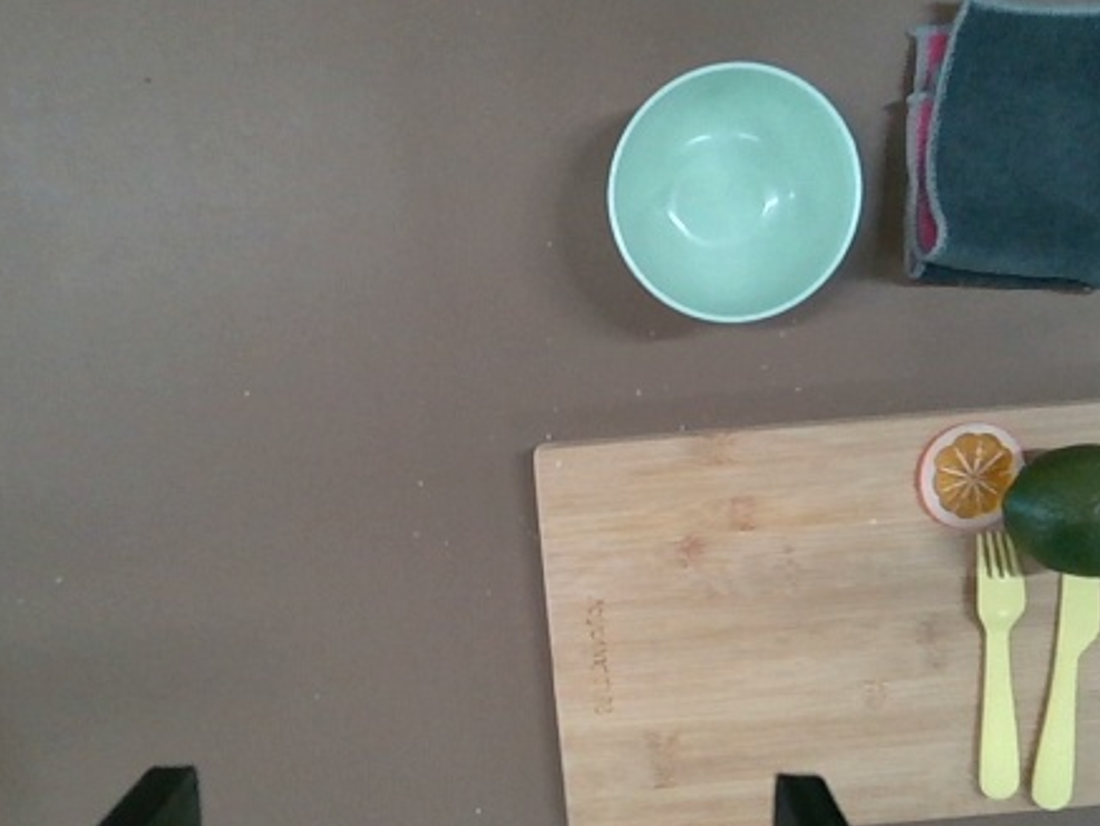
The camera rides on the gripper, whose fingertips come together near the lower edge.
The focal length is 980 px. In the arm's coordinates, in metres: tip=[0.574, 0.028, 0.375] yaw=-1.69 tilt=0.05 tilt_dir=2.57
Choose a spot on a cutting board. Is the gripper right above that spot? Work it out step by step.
Cutting board: pixel (758, 590)
Going straight down, the gripper lands at: (548, 444)
Error right in the image ≈ 0.115 m
Error up in the image ≈ -0.082 m
Image right, in the arm's axes = (cos(yaw), sin(yaw)) = (cos(-1.69), sin(-1.69)) = (-0.119, -0.993)
Image up, in the arm's axes = (-sin(yaw), cos(yaw)) = (0.993, -0.119)
Move = error right × image right + error up × image up = 0.115 × (-0.119, -0.993) + (-0.082) × (0.993, -0.119) = (-0.095, -0.104) m
New position = tip + move = (0.574, 0.028) + (-0.095, -0.104) = (0.479, -0.076) m
Length of the move = √((-0.095)² + (-0.104)²) = 0.141 m
Lined up (within 0.02 m)? 0.141 ≥ 0.02, so no
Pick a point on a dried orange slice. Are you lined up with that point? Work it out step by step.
Dried orange slice: pixel (970, 464)
Going straight down, the gripper lands at: (548, 444)
Error right in the image ≈ 0.224 m
Error up in the image ≈ -0.011 m
Image right, in the arm's axes = (cos(yaw), sin(yaw)) = (cos(-1.69), sin(-1.69)) = (-0.119, -0.993)
Image up, in the arm's axes = (-sin(yaw), cos(yaw)) = (0.993, -0.119)
Move = error right × image right + error up × image up = 0.224 × (-0.119, -0.993) + (-0.011) × (0.993, -0.119) = (-0.038, -0.221) m
New position = tip + move = (0.574, 0.028) + (-0.038, -0.221) = (0.536, -0.193) m
Length of the move = √((-0.038)² + (-0.221)²) = 0.224 m
Lined up (within 0.02 m)? 0.224 ≥ 0.02, so no
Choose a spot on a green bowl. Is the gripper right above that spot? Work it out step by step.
Green bowl: pixel (736, 172)
Going straight down, the gripper lands at: (548, 444)
Error right in the image ≈ 0.097 m
Error up in the image ≈ 0.141 m
Image right, in the arm's axes = (cos(yaw), sin(yaw)) = (cos(-1.69), sin(-1.69)) = (-0.119, -0.993)
Image up, in the arm's axes = (-sin(yaw), cos(yaw)) = (0.993, -0.119)
Move = error right × image right + error up × image up = 0.097 × (-0.119, -0.993) + 0.141 × (0.993, -0.119) = (0.128, -0.113) m
New position = tip + move = (0.574, 0.028) + (0.128, -0.113) = (0.702, -0.085) m
Length of the move = √(0.128² + (-0.113)²) = 0.171 m
Lined up (within 0.02 m)? 0.171 ≥ 0.02, so no
